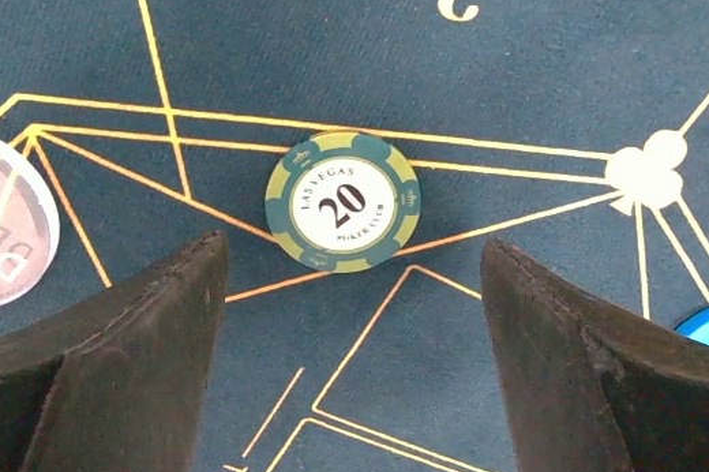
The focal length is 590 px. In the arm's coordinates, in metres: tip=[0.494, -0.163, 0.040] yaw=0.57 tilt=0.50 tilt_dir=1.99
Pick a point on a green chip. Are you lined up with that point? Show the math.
Green chip: pixel (344, 184)
Going straight down, the gripper lands at: (349, 237)
Offset right in the image ≈ -0.002 m
Offset up in the image ≈ 0.015 m
Image right, in the arm's axes = (cos(yaw), sin(yaw)) = (cos(0.57), sin(0.57)) = (0.842, 0.540)
Image up, in the arm's axes = (-sin(yaw), cos(yaw)) = (-0.540, 0.842)
Move = offset right · image right + offset up · image up = -0.002 · (0.842, 0.540) + 0.015 · (-0.540, 0.842) = (-0.010, 0.012) m
Target = tip + move = (0.494, -0.163) + (-0.010, 0.012) = (0.484, -0.151) m
Distance to move = √((-0.010)² + 0.012²) = 0.016 m
Lined up (within 0.02 m)? 0.016 < 0.02, so yes
